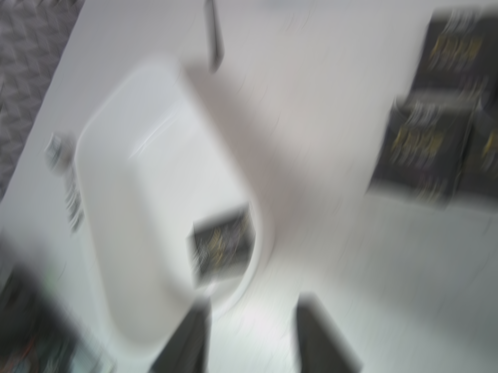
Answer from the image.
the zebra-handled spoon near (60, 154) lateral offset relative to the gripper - Left: 11 in
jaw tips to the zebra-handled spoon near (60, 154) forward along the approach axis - 11 in
